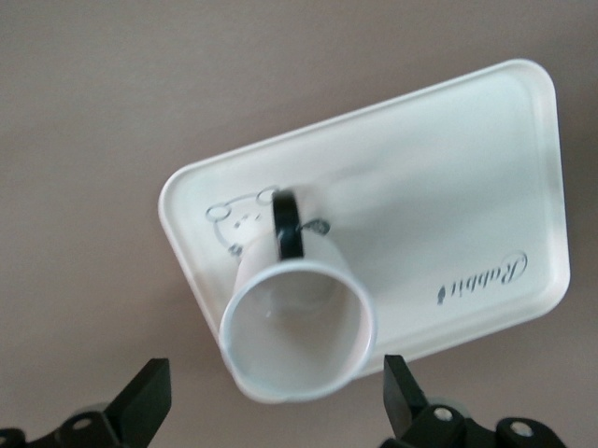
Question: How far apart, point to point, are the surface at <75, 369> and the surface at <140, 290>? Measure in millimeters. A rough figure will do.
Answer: about 96 mm

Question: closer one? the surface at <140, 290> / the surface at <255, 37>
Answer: the surface at <255, 37>

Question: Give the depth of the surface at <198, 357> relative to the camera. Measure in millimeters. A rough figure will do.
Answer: about 315 mm

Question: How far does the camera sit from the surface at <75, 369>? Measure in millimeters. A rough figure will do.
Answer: about 307 mm

